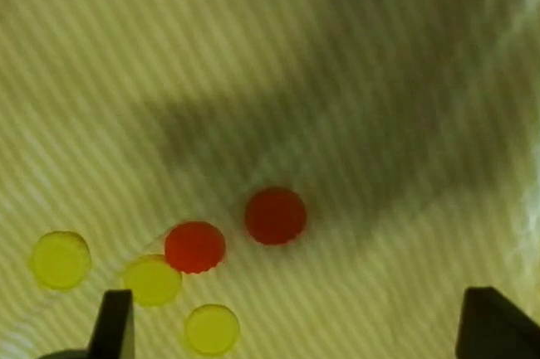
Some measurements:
> The yellow chip at (60, 263) less wide than 8 cm?
yes
> Checking: how far is the yellow chip at (60, 263) from my camera right now? Roughly is fine.
~33 cm
